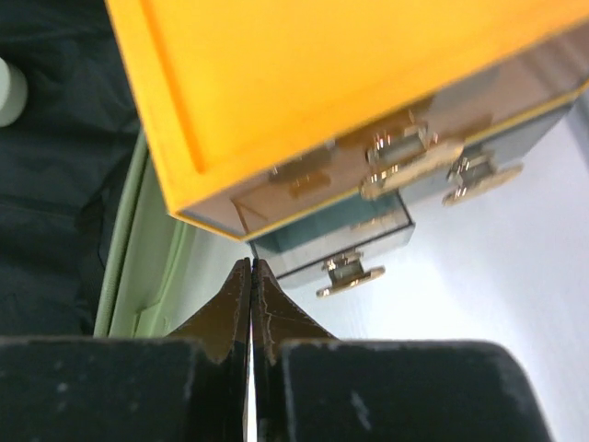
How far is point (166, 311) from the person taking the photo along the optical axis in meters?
0.284

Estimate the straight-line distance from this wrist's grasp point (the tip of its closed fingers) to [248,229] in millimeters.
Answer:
38

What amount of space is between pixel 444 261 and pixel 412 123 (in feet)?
0.697

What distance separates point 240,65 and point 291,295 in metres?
0.237

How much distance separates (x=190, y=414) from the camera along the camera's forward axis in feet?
0.108

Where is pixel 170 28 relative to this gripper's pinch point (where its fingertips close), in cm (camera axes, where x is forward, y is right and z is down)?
(0.0, -3.1, -9.1)

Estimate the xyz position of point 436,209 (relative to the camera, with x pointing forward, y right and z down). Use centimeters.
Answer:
(33.2, 11.3, -0.9)

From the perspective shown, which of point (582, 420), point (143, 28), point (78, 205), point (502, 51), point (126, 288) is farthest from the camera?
point (78, 205)

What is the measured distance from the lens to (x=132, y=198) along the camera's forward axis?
0.260 metres

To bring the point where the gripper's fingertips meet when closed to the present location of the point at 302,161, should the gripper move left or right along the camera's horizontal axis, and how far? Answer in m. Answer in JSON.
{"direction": "right", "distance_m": 0.019}

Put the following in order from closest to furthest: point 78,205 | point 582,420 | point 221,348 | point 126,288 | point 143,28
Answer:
point 221,348
point 143,28
point 126,288
point 582,420
point 78,205

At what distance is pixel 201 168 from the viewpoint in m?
0.132

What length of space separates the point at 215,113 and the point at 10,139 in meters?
0.414

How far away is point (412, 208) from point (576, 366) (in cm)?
15.6

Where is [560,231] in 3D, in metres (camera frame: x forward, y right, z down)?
(0.313, 0.196, 0.008)

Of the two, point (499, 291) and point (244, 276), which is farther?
point (499, 291)

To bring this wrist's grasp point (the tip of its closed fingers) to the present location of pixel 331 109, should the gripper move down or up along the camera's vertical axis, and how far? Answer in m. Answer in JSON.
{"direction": "up", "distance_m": 0.052}

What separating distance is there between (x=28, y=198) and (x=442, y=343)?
487 millimetres

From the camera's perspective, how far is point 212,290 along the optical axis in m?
0.357

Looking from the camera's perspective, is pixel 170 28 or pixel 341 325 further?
pixel 341 325

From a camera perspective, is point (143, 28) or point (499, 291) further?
point (499, 291)

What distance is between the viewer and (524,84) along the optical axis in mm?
144

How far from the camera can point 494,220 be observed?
32.2 cm

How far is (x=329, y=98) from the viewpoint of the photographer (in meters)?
0.127

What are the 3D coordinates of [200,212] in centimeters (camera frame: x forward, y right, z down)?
(13.9, -3.4, -0.3)

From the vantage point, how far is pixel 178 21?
14.9 centimetres

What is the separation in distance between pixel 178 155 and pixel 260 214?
0.156 feet
